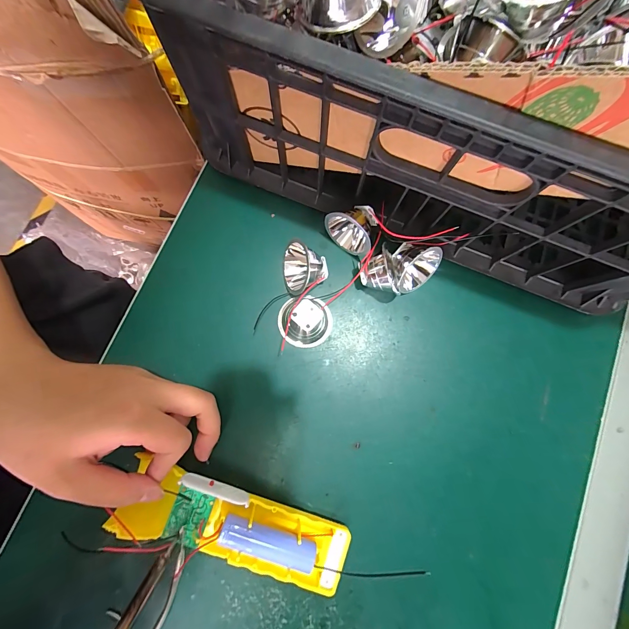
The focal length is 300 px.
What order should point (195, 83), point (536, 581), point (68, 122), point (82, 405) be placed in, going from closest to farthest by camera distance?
point (82, 405), point (195, 83), point (536, 581), point (68, 122)

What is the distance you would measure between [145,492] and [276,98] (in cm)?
26.1

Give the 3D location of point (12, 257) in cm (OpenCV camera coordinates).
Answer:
(-33.4, -6.4, 33.1)

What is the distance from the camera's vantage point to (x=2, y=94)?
0.345 metres

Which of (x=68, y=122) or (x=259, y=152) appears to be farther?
(x=68, y=122)

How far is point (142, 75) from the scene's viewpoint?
34.1cm

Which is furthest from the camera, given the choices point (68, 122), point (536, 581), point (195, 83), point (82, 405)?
point (68, 122)

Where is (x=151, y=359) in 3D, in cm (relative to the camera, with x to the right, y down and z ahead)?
(-13.1, 3.6, 23.9)

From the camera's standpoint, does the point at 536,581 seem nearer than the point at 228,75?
No

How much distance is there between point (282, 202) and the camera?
0.269 metres

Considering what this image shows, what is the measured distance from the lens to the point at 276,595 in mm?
221

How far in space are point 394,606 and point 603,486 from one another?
18.8cm

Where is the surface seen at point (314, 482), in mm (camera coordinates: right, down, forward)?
(0, 134, 237)

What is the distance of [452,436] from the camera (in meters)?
0.244

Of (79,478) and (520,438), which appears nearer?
(79,478)

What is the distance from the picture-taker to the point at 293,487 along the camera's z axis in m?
0.236

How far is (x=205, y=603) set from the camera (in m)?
0.219

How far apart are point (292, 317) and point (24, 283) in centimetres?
31.0

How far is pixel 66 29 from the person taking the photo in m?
0.284

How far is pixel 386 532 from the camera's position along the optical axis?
23.3 cm

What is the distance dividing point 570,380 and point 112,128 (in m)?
0.607

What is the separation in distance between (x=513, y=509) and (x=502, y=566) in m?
0.042

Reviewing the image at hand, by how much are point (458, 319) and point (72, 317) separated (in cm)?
39.5
